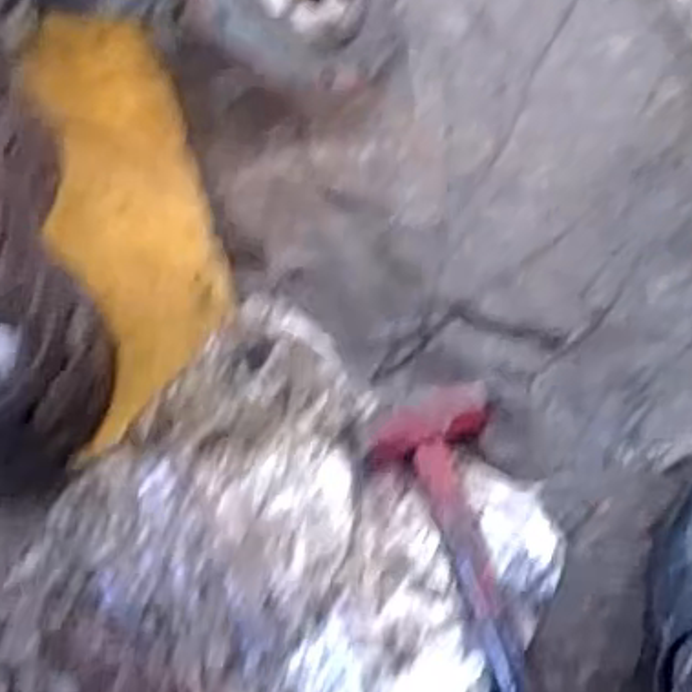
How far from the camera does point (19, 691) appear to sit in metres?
0.765

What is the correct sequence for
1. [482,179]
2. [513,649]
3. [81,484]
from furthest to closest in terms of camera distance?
[482,179], [81,484], [513,649]

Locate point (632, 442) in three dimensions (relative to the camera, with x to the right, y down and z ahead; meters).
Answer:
(0.232, 0.078, 0.824)

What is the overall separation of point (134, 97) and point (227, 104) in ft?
0.281

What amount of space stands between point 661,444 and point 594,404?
6.2 centimetres

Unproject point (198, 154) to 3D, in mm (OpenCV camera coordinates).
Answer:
(-134, -175, 939)

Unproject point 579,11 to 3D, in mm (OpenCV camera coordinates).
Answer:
(231, -331, 988)

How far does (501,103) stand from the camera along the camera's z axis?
3.111 ft

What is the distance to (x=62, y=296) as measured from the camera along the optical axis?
2.424ft

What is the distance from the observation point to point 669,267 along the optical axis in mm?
878

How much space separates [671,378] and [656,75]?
307 millimetres

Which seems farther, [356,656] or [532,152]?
[532,152]

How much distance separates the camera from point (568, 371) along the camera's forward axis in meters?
0.853

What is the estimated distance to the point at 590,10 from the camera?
0.989 metres

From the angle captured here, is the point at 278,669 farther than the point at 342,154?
No

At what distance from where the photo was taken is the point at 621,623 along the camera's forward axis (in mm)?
784

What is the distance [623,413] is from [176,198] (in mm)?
438

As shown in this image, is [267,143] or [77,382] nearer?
[77,382]

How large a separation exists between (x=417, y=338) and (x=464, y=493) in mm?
141

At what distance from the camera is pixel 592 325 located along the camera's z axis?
2.837 ft

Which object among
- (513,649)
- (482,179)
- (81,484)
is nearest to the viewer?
(513,649)

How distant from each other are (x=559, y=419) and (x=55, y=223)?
18.46 inches

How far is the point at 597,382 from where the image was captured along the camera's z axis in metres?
0.847
